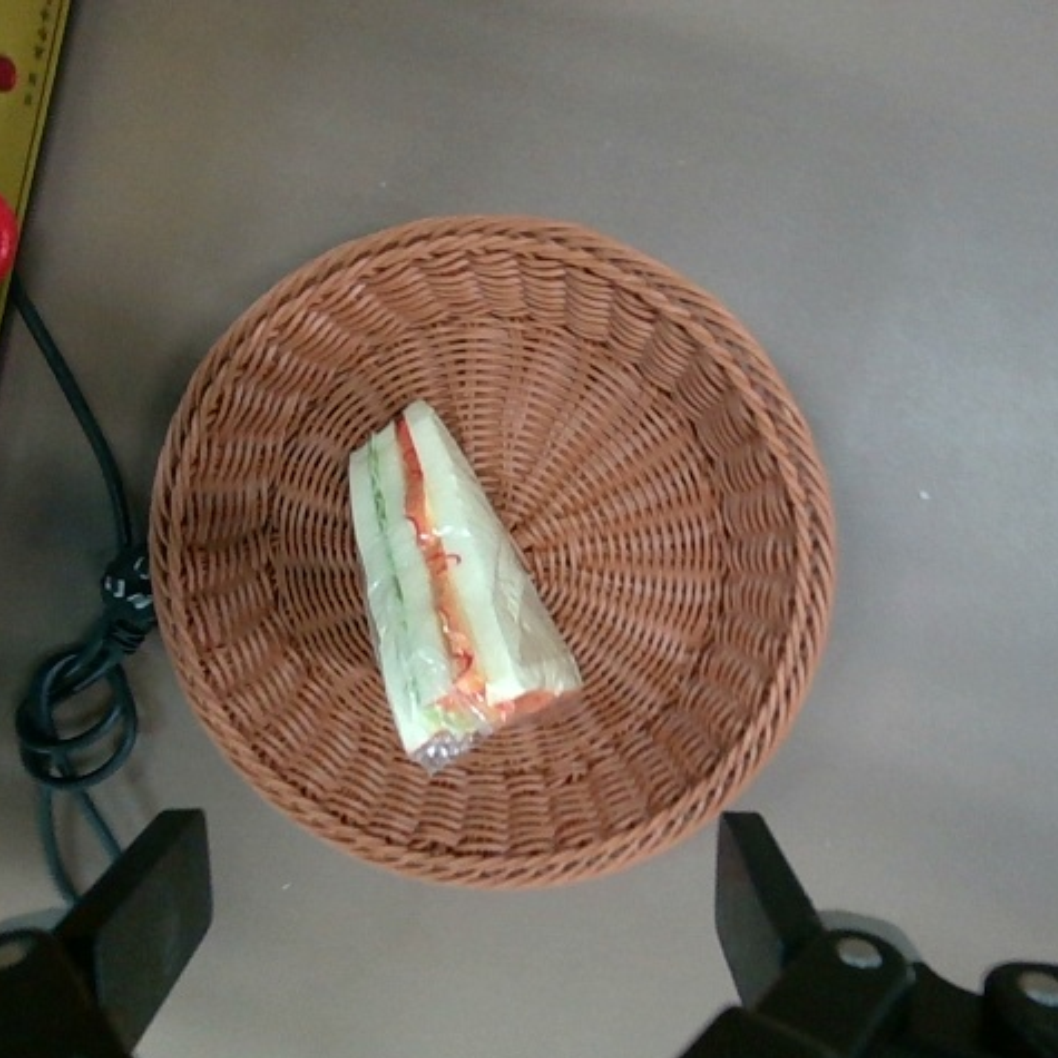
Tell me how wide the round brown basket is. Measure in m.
It measures about 0.291 m.
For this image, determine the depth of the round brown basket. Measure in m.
Somewhere near 0.387 m.
